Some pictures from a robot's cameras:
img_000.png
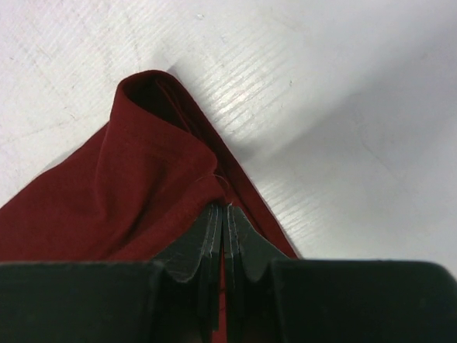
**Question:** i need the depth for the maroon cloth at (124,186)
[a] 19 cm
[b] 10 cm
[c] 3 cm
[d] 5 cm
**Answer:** [a]

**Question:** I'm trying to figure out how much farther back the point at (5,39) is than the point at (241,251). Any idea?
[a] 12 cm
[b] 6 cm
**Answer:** [a]

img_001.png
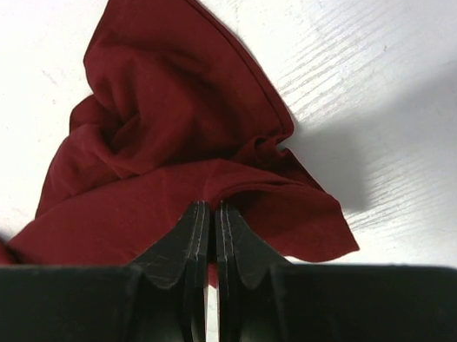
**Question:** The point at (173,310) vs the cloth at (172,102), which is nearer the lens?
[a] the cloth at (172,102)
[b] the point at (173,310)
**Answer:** [b]

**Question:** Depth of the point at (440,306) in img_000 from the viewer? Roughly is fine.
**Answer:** 3 cm

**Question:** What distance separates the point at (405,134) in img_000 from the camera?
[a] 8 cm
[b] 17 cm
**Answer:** [b]

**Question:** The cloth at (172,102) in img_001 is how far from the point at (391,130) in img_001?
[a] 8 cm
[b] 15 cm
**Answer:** [b]

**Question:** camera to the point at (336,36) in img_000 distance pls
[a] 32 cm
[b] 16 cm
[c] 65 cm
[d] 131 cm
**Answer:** [b]

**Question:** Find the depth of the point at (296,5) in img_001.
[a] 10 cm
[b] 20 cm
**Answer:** [b]

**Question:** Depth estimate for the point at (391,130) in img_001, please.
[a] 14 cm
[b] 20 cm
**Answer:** [b]

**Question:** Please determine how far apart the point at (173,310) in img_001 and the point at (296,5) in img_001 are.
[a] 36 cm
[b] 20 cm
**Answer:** [b]

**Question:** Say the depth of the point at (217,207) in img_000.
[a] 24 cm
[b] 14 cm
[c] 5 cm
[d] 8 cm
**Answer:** [b]

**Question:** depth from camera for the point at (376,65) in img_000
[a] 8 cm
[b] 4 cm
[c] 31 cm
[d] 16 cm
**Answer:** [d]

